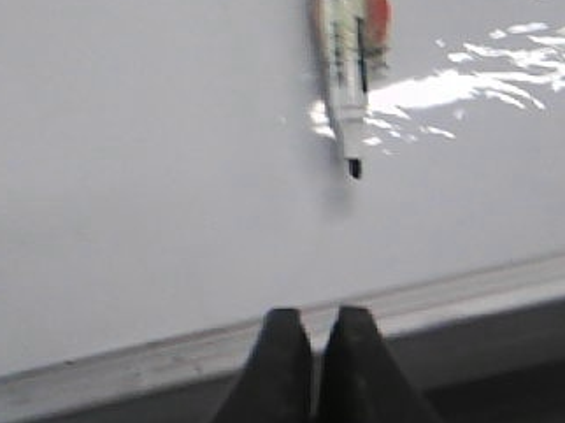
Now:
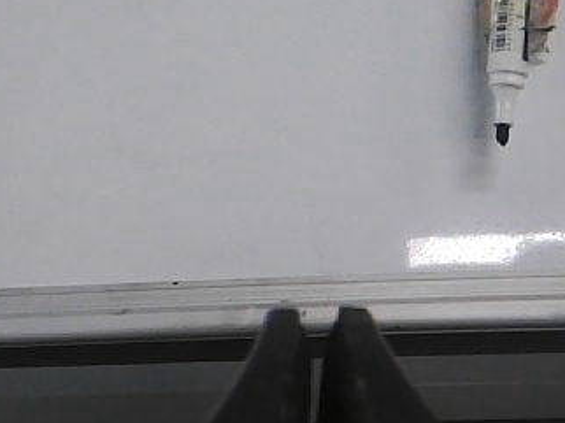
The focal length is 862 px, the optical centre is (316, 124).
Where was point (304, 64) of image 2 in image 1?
[150, 121]
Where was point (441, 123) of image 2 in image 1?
[296, 157]
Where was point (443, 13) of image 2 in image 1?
[280, 44]
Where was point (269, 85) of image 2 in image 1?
[119, 149]
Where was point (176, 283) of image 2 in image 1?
[66, 362]
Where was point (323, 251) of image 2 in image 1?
[204, 304]
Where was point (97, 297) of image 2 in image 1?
out of view
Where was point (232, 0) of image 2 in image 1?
[63, 67]
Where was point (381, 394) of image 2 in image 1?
on the gripper
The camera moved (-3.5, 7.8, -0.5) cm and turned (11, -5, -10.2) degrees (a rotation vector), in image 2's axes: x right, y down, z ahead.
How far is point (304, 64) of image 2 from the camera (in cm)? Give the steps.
Same point in image 1: (150, 121)
Lens distortion: small
Corrected for the turn = (150, 121) rotated by (-11, 5, 10.2) degrees = (213, 264)
Disparity in y = 264 - 64 = 200 px
Pixels from centre = 264 - 124 = 140 px
Depth = (focal length * move down - pixels from centre * move ahead) / disparity = (862 * 7.8 - 140 * (-0.5)) / 200 = (6723.6 - (-70)) / 200 = 6793.6 / 200 = 34.0 cm
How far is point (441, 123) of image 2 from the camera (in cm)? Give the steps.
Same point in image 1: (296, 157)
Lens distortion: small
Corrected for the turn = (296, 157) rotated by (-11, 5, 10.2) degrees = (351, 328)
Disparity in y = 328 - 123 = 205 px
Pixels from centre = 328 - 124 = 204 px
Depth = (focal length * move down - pixels from centre * move ahead) / disparity = (862 * 7.8 - 204 * (-0.5)) / 205 = (6723.6 - (-102)) / 205 = 6825.6 / 205 = 33.3 cm
